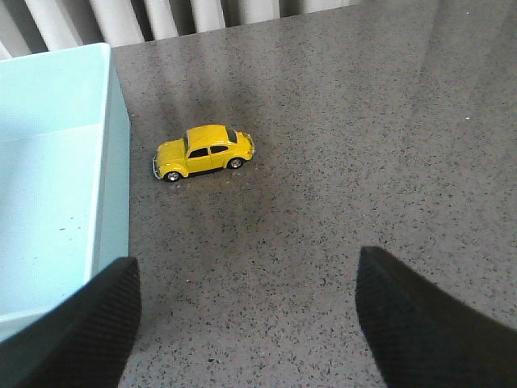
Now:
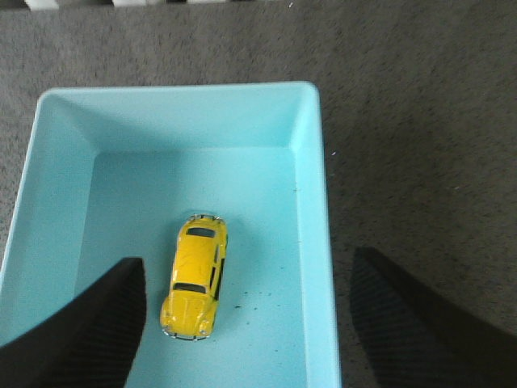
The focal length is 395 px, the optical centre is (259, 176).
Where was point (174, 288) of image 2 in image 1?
out of view
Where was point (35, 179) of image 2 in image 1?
out of view
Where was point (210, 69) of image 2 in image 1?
hidden
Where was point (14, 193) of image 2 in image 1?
out of view
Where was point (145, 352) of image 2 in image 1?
out of view
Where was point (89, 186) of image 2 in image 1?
out of view
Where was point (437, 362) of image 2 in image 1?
on the gripper
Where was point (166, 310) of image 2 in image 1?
out of view
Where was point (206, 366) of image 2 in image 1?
[30, 280]
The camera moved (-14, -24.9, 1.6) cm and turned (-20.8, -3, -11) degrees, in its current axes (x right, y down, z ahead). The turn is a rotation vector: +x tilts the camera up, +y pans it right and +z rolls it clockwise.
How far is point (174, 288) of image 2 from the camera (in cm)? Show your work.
Match in image 1: out of view, so can't triangulate
Depth by eye ≈ 33.9 cm
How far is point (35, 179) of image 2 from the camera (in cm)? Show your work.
Match in image 1: out of view, so can't triangulate
Depth by eye ≈ 32.9 cm
